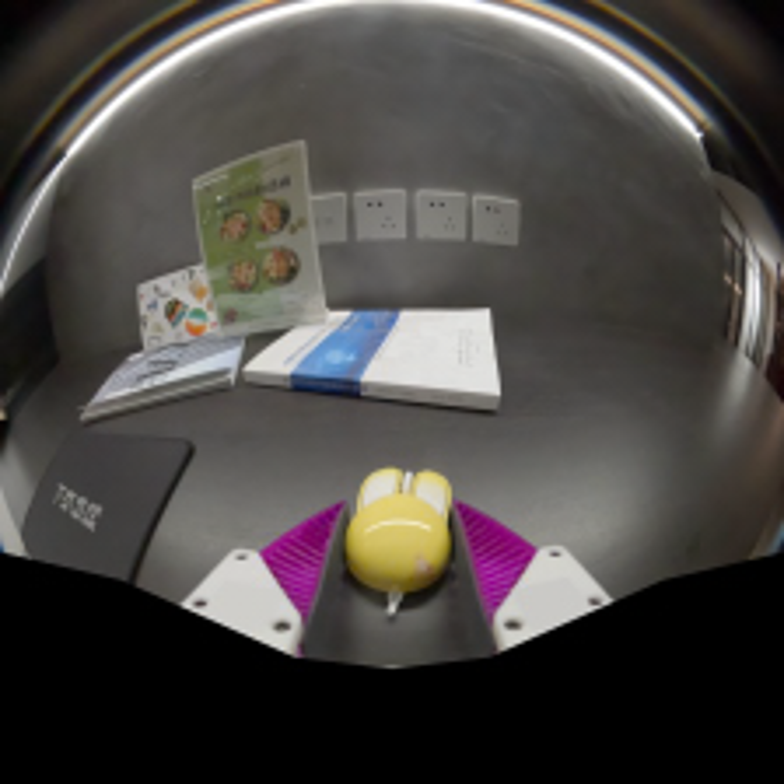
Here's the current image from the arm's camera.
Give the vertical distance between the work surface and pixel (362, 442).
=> 0.0 cm
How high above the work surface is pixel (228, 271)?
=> 12.6 cm
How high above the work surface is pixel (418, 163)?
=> 28.7 cm
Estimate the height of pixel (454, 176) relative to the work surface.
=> 26.7 cm
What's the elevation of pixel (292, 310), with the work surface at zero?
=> 4.4 cm
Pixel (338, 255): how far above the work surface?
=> 11.9 cm
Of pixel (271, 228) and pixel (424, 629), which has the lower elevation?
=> pixel (424, 629)
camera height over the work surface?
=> 17.8 cm
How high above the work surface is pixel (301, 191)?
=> 23.7 cm
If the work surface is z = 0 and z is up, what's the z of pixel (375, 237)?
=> 14.9 cm
